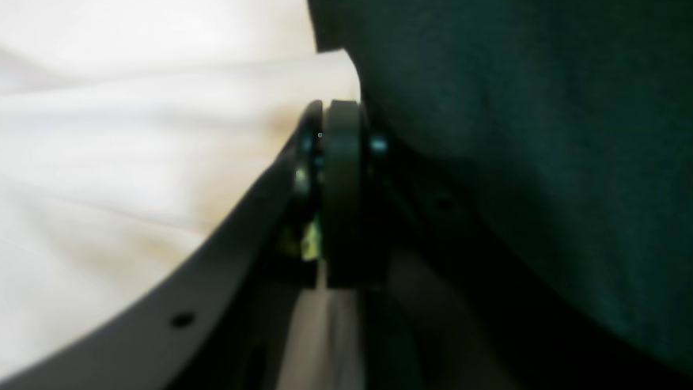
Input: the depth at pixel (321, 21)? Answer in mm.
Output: 149mm
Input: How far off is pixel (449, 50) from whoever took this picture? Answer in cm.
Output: 14.6cm
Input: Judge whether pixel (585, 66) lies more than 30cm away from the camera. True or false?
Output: false
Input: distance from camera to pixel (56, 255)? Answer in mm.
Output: 153mm
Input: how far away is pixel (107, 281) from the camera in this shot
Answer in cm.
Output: 15.2cm
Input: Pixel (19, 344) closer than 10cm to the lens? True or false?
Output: false
